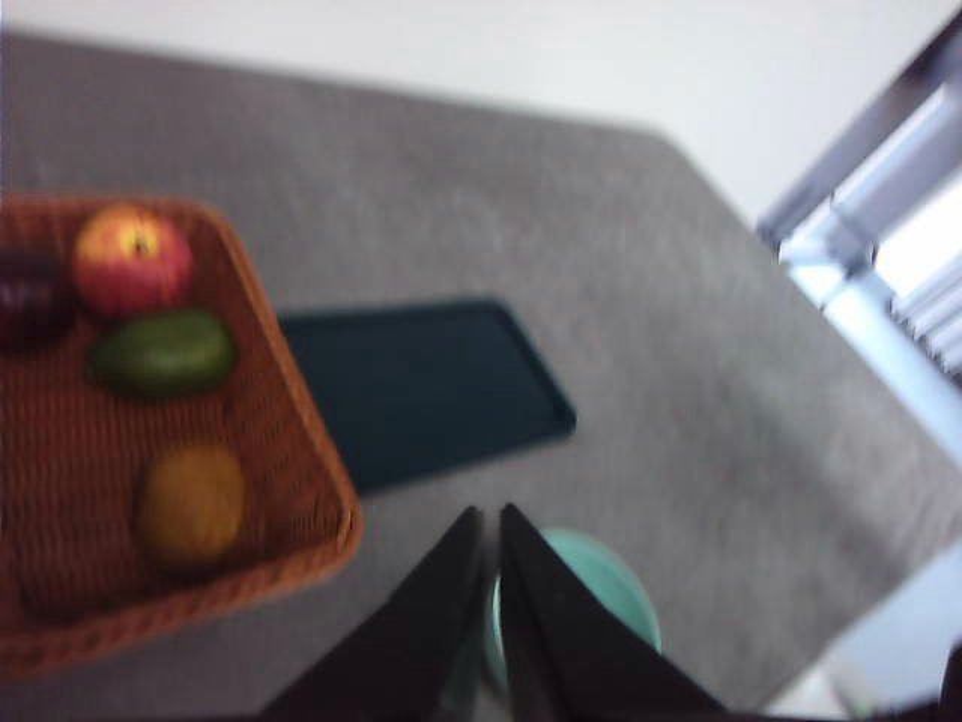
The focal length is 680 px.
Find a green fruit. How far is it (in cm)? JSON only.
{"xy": [166, 354], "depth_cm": 40.7}
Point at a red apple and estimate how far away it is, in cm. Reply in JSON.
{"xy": [131, 256], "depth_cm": 41.5}
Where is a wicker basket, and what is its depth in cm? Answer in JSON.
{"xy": [81, 597], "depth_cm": 35.2}
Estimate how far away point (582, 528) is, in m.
0.548
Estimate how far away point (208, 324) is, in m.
0.430
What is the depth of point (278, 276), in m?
0.568
